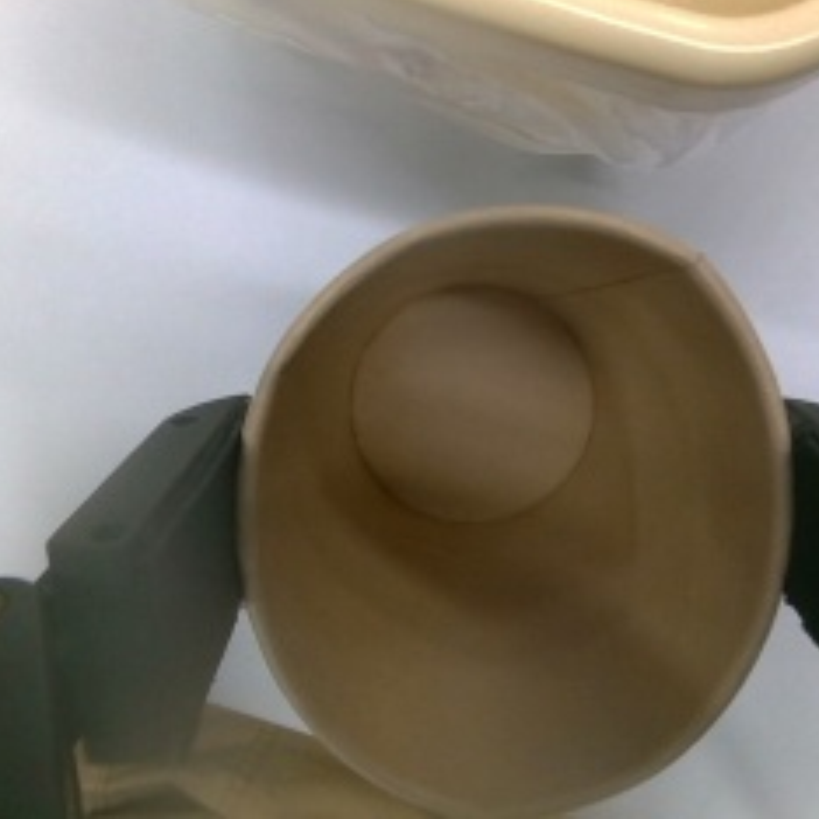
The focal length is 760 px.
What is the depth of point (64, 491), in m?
0.28
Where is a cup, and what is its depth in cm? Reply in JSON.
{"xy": [505, 505], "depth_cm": 16.8}
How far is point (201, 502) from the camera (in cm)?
7.7
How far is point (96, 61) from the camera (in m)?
0.24
